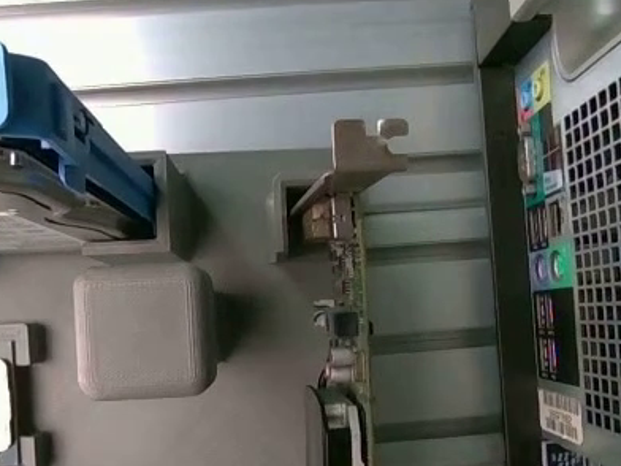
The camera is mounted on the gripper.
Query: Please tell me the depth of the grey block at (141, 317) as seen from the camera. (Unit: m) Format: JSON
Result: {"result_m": 0.13}
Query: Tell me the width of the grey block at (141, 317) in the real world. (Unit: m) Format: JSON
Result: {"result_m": 0.03}
